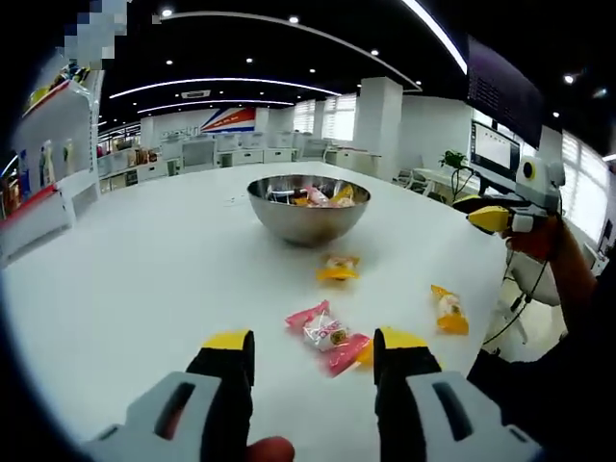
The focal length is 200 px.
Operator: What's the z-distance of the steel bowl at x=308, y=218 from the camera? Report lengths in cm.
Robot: 25.0 cm
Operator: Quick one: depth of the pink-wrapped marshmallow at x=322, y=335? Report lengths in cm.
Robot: 16.5 cm
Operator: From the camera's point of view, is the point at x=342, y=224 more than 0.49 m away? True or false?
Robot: false
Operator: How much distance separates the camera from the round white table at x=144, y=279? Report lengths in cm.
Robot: 20.9 cm
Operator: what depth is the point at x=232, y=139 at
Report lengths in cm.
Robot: 204.3 cm
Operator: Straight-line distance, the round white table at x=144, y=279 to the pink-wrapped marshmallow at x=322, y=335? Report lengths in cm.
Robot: 25.5 cm
